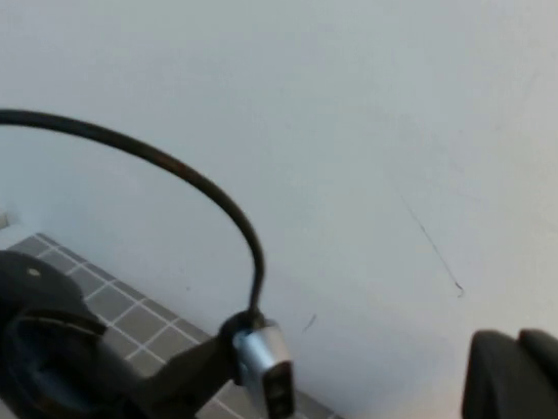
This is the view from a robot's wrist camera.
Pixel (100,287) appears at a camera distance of 0.69 meters.
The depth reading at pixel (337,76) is 0.41 meters.
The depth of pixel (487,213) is 0.40 meters.
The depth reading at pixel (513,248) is 0.40 meters.
